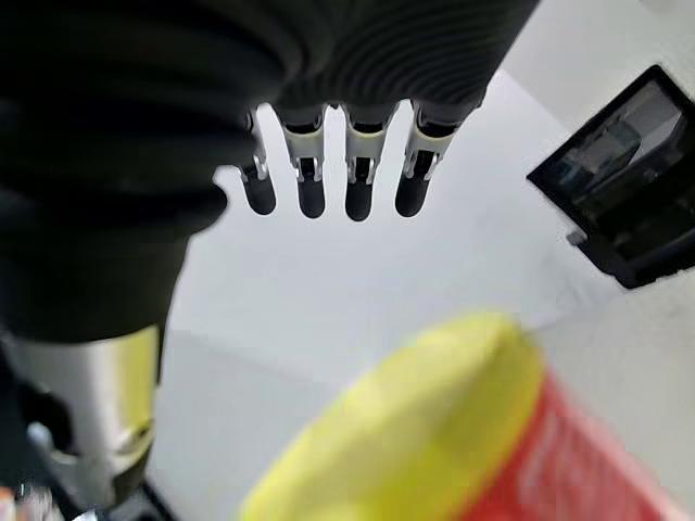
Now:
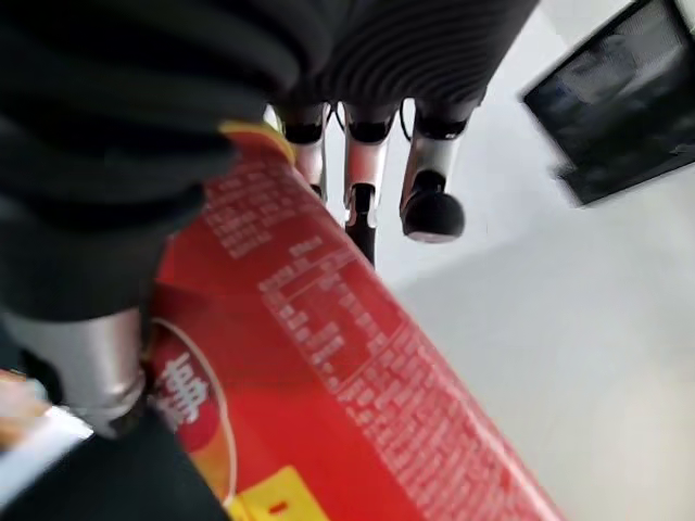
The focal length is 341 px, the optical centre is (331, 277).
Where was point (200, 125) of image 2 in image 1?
on the gripper
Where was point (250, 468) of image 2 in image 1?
out of view
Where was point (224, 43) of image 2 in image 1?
on the gripper
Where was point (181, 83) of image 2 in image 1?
on the gripper
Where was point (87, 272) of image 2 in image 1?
on the gripper
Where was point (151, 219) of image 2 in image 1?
on the gripper
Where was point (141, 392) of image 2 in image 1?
on the gripper
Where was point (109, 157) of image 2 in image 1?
on the gripper
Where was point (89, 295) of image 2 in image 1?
on the gripper
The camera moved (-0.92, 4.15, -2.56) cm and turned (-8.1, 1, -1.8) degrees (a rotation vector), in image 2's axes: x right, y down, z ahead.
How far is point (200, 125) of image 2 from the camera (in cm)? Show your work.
In image 1: it moves with the camera, so can't triangulate
Estimated depth ≈ 5.1 cm
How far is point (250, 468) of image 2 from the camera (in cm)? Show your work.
In image 1: out of view, so can't triangulate
Estimated depth ≈ 7.9 cm
